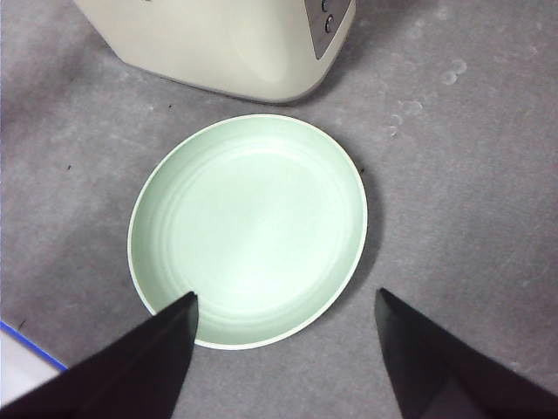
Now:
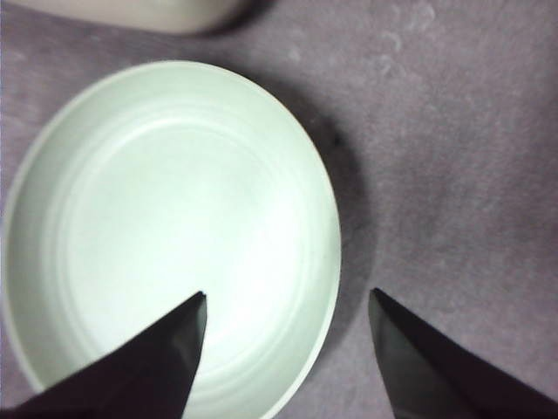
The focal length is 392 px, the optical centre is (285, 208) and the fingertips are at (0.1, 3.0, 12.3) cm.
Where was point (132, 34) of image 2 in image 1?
[233, 102]
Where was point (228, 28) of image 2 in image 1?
[298, 104]
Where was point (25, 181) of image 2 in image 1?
[153, 179]
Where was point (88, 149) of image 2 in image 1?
[198, 164]
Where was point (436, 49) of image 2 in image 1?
[423, 125]
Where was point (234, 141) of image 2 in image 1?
[297, 164]
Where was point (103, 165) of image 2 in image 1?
[206, 175]
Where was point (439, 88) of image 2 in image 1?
[424, 145]
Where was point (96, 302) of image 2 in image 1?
[188, 261]
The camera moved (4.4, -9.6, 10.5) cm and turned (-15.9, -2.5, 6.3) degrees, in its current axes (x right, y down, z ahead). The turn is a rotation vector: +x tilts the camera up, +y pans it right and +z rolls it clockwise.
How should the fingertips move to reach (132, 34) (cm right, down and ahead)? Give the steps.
In image 1: (233, 102)
Lens distortion: small
With the camera's turn undone = (233, 102) rotated by (15.9, 2.5, -6.3) degrees = (226, -20)
Shift in x = 226 - 132 = 94 px
Pixels from centre = 226 - 285 = -59 px
Depth = (focal length × move right - pixels from centre × move ahead) / shift = (392 × 4.4 - (-59) × 10.5) / 94 = (1724.8 - (-619.5)) / 94 = 2344.3 / 94 = 24.9 cm
Right of the camera = (x - centre x) × depth / focal length = (132 - 285) × 24.9 / 392 = -9.7 cm
Down from the camera = (y - centre y) × depth / focal length = (34 - 208) × 24.9 / 392 = -11.1 cm
Offset = (right, down, depth) - fingertips = (-9.7, -11.1, 24.9) - (0.1, 3.0, 12.3) = (-9.8, -14.1, 12.6) cm
If I closed now, would that point be between the fingertips? no
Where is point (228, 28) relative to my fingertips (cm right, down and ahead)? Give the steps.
In image 1: (298, 104)
Lens distortion: small
With the camera's turn undone = (298, 104) rotated by (15.9, 2.5, -6.3) degrees = (298, -27)
Shift in x = 298 - 228 = 70 px
Pixels from centre = 298 - 285 = 13 px
Depth = (focal length × move right - pixels from centre × move ahead) / shift = (392 × 4.4 - 13 × 10.5) / 70 = (1724.8 - 136.5) / 70 = 1588.3 / 70 = 22.7 cm
Right of the camera = (x - centre x) × depth / focal length = (228 - 285) × 22.7 / 392 = -3.3 cm
Down from the camera = (y - centre y) × depth / focal length = (28 - 208) × 22.7 / 392 = -10.4 cm
Offset = (right, down, depth) - fingertips = (-3.3, -10.4, 22.7) - (0.1, 3.0, 12.3) = (-3.4, -13.4, 10.4) cm
If I closed now, would that point be between the fingertips? no
